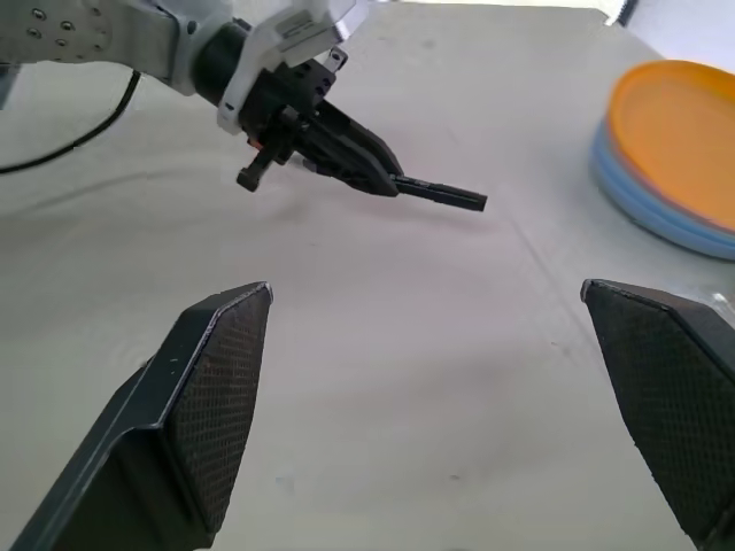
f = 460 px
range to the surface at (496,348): 28.4 cm
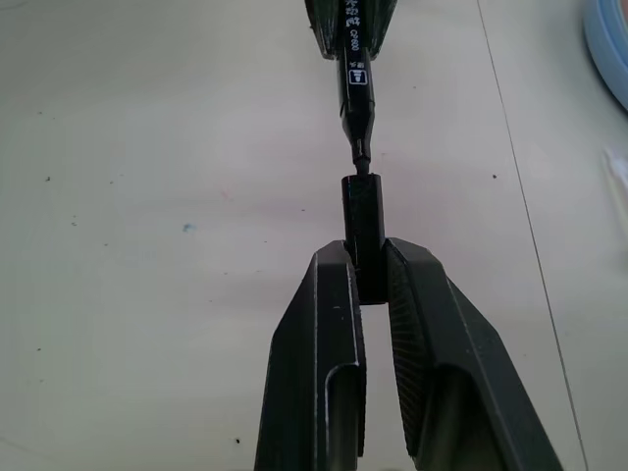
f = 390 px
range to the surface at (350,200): 10.3 cm
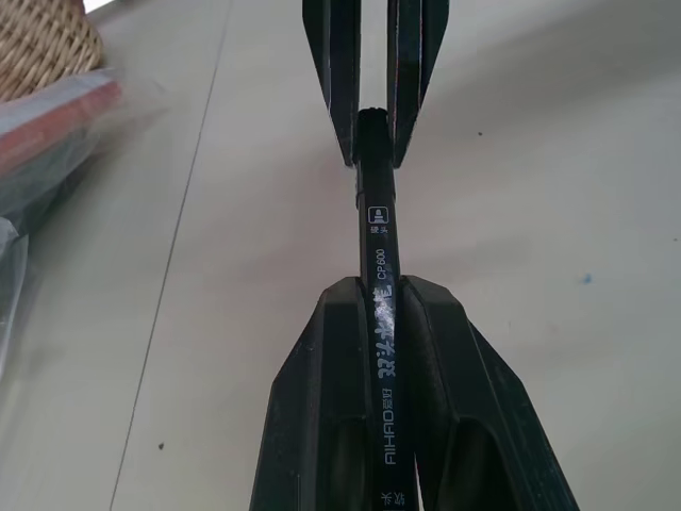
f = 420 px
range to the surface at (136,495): 16.3 cm
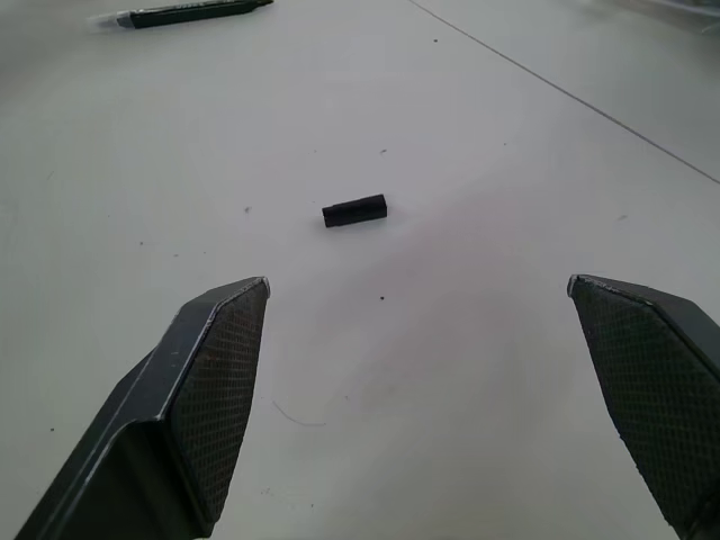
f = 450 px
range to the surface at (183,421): 6.1 cm
